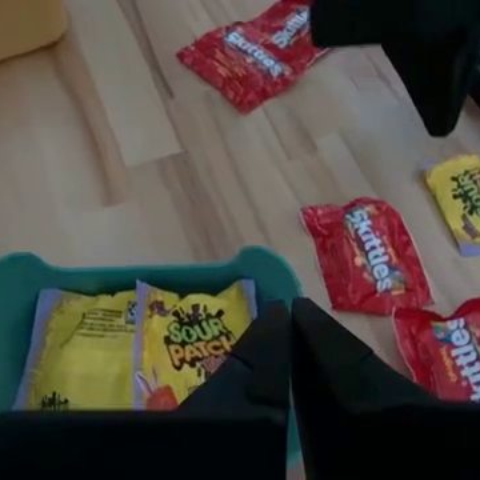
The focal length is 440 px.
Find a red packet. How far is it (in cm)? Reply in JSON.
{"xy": [372, 271], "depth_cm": 27.3}
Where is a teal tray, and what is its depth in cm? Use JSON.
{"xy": [8, 286], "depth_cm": 21.1}
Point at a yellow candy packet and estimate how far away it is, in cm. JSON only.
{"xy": [79, 367], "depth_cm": 21.1}
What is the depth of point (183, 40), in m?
0.36
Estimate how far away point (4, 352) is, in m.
0.21
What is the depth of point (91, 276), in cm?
22.9
